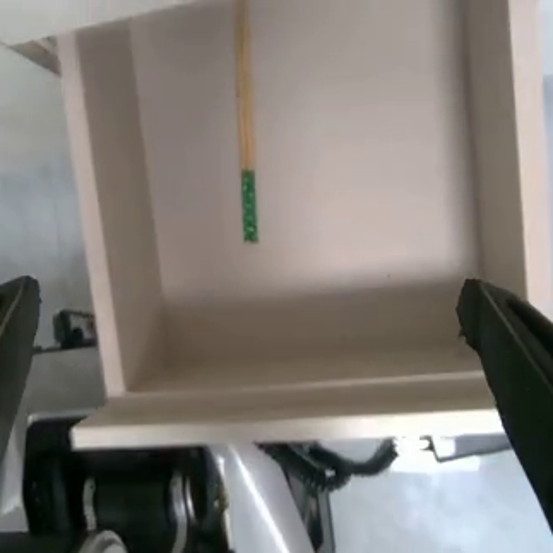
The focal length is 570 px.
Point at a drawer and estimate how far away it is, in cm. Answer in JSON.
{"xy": [279, 339], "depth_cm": 57.6}
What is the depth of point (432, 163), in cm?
51.6
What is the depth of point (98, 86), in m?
0.460
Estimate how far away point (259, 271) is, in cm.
56.6
